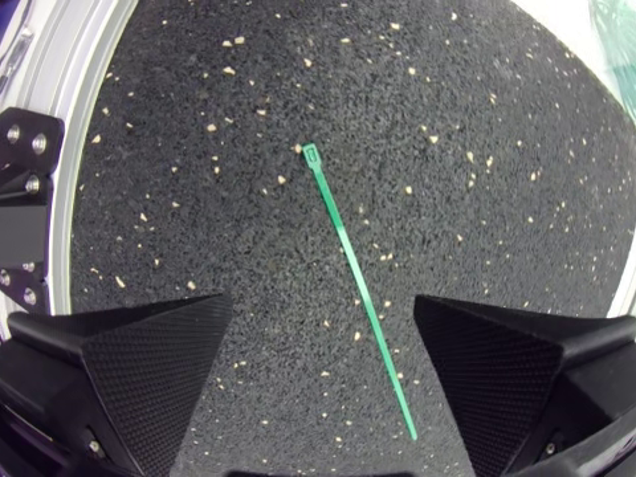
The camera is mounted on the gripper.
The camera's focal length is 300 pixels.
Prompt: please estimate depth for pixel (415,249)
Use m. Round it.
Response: Approx. 0.20 metres

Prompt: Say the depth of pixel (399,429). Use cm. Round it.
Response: Approx. 24 centimetres

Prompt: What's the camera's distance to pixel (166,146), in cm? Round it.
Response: Approx. 17 centimetres

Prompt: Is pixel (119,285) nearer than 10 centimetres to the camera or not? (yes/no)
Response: No

